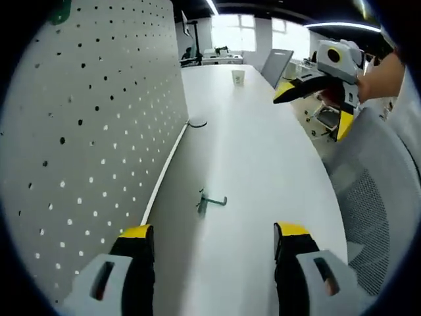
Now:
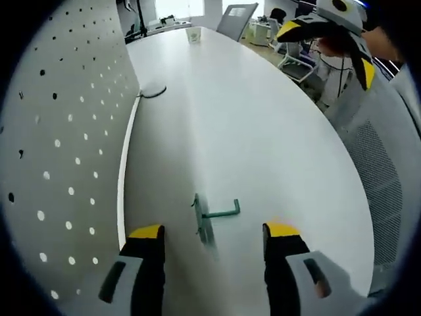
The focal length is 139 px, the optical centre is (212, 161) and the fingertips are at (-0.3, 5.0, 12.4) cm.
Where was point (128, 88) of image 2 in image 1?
[178, 110]
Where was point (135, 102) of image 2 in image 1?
[182, 128]
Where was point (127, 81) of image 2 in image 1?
[178, 103]
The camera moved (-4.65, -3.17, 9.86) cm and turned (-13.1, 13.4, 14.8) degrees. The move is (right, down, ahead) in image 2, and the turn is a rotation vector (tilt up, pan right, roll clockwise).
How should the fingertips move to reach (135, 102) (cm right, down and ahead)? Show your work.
In image 1: (182, 128)
Lens distortion: too large to triangulate
Depth by eye ≈ 21.4 cm
Right of the camera ≈ -14.5 cm
Down from the camera ≈ -10.9 cm
Offset = (right, down, depth) − fingertips = (-14.5, -10.9, 21.4) − (-0.3, 5.0, 12.4) = (-14.2, -15.9, 9.0) cm
If I closed now, would that point be between the fingertips? no
